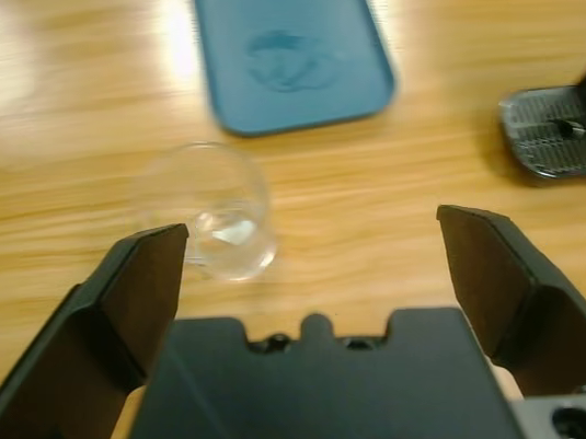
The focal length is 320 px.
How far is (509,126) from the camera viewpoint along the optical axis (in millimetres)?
267

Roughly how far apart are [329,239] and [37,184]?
0.816 ft

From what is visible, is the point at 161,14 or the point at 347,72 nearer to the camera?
the point at 347,72

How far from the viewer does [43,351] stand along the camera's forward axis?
2.40 inches

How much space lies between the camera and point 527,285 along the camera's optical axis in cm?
7.0

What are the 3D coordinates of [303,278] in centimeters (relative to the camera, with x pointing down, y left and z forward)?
(4.6, -0.9, 25.2)

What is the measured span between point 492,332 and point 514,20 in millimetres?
393

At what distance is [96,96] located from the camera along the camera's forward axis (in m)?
0.31

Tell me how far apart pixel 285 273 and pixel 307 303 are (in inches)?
1.16

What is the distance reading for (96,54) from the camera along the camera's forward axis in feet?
1.08

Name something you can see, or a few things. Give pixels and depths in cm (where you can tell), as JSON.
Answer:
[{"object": "blue tray", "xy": [290, 42], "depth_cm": 33.0}, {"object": "clear glass", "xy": [209, 211]}]

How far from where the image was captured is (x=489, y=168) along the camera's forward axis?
0.28 meters

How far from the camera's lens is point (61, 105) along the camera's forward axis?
31.1cm

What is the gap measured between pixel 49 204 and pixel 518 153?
0.39m

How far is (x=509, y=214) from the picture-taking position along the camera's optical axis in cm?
26.7

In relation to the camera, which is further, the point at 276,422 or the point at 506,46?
the point at 506,46

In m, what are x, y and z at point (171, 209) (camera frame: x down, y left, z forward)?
(-0.008, 0.098, 0.270)
